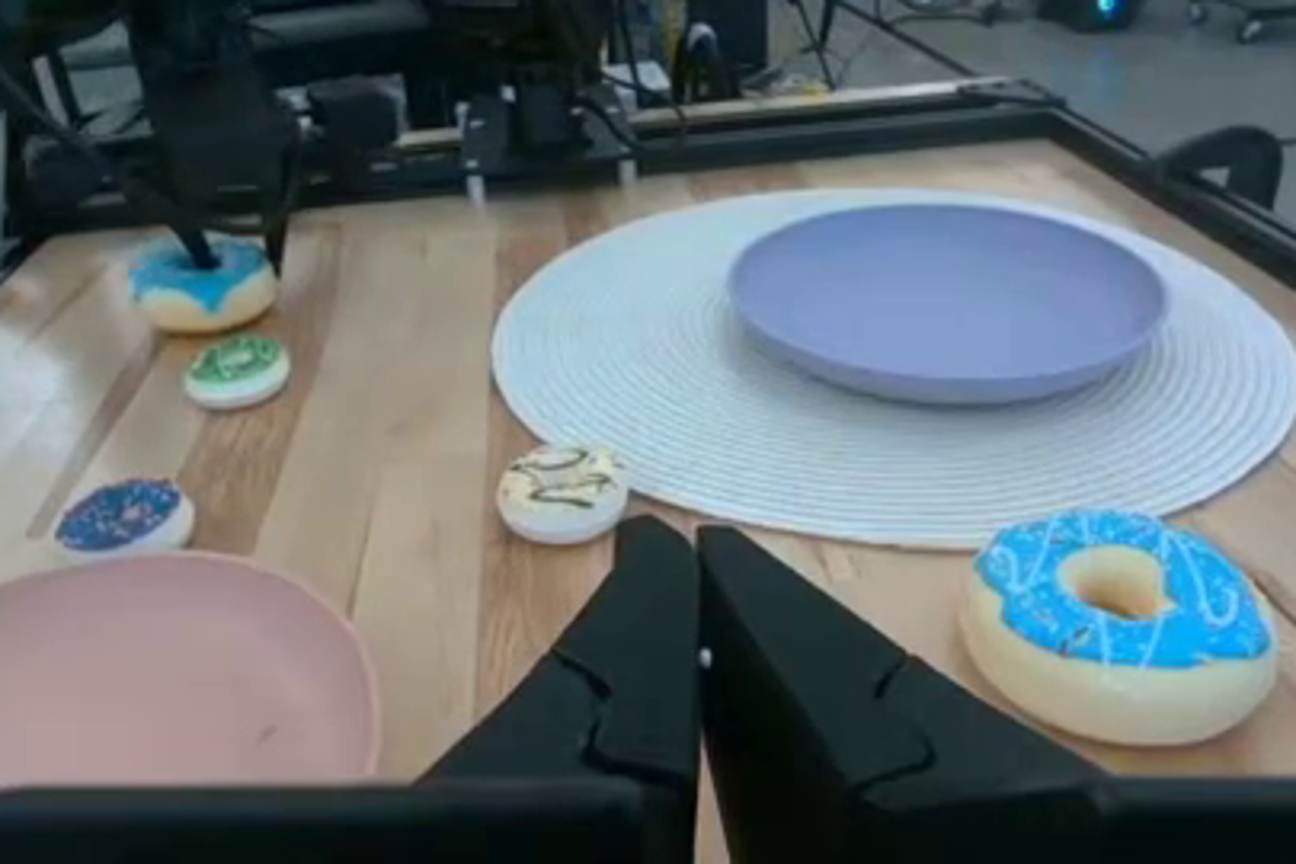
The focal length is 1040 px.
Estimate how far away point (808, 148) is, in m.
0.763
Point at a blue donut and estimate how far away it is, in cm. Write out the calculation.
Pixel: (206, 286)
Edges: (129, 293), (272, 278)
Apparent size = √((272 − 129)² + (293 − 278)²) = 144 px
True size ≈ 7.5 cm
Distance from the camera = focal length × true size ÷ apparent size = 1040 × 7.5 ÷ 144 = 54.2 cm
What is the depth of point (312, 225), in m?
0.723
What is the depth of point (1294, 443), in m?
0.403
